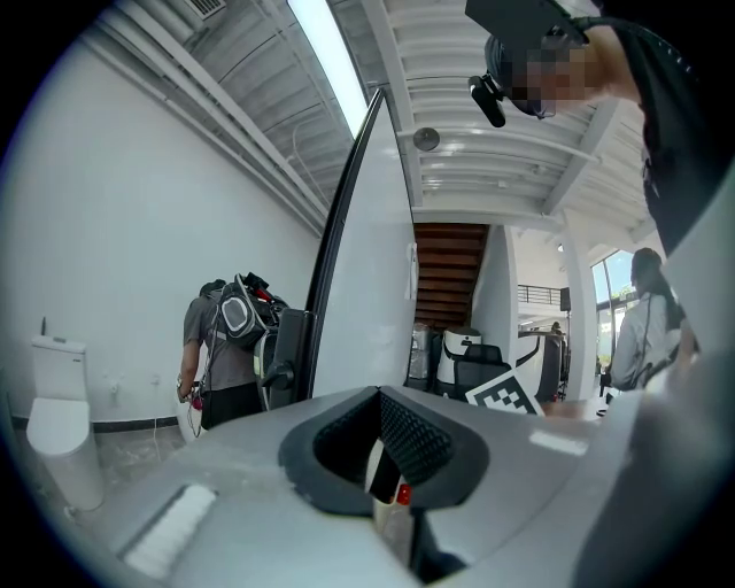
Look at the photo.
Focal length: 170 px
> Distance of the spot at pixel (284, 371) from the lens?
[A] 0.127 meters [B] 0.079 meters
[A] 0.127 meters
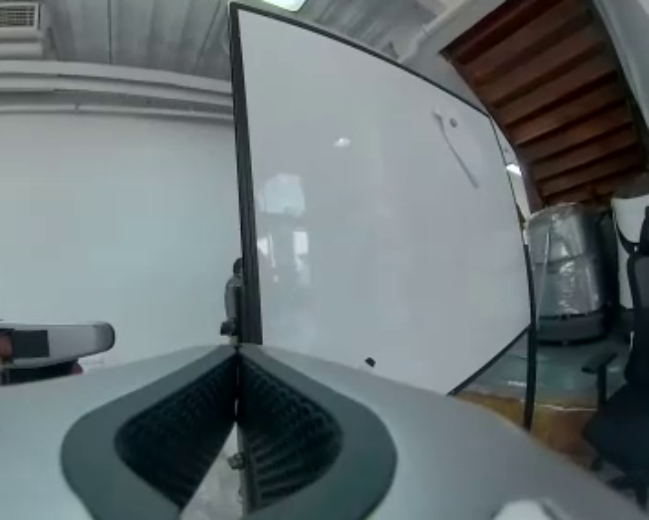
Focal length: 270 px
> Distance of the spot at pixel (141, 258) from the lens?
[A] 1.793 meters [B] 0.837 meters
[A] 1.793 meters
